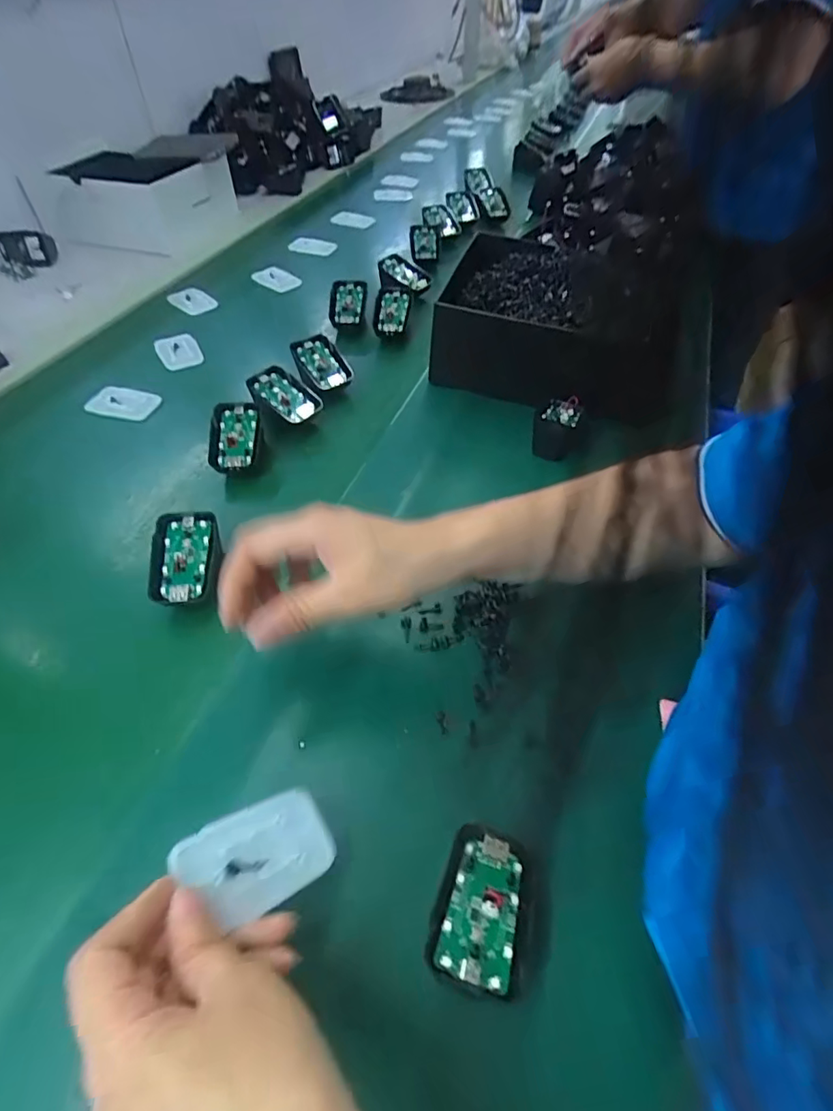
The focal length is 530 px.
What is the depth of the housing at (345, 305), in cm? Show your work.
Endpoints: (347, 280), (347, 330)
True size ≈ 6.1 cm
Size in the image = 330 - 280 = 50 px
Distance = focal length × true size / size in the image = 530 × 6.1 / 50 = 64.7 cm
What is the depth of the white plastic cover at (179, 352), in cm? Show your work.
Endpoints: (158, 358), (200, 347)
True size ≈ 5.0 cm
Size in the image = √((200 - 158)² + (358 - 347)²) = 43 px
Distance = focal length × true size / size in the image = 530 × 5.0 / 43 = 61.6 cm
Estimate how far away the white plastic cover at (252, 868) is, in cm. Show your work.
Endpoints: (178, 884), (314, 801)
True size ≈ 7.6 cm
Size in the image = √((314 - 178)² + (884 - 801)²) = 159 px
Distance = focal length × true size / size in the image = 530 × 7.6 / 159 = 25.3 cm
